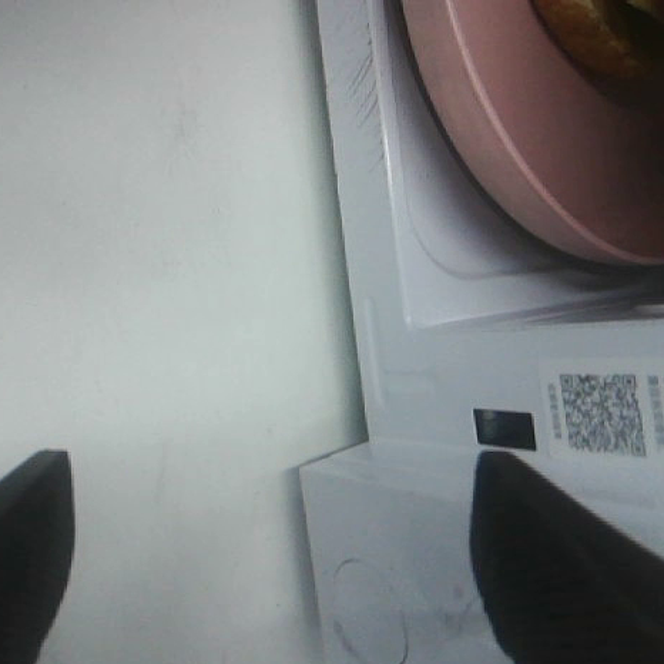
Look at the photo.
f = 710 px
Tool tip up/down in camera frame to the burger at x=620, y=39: up
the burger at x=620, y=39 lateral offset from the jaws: 5 inches right
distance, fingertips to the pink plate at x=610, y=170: 10 inches
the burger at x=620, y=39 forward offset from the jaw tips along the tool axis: 8 inches
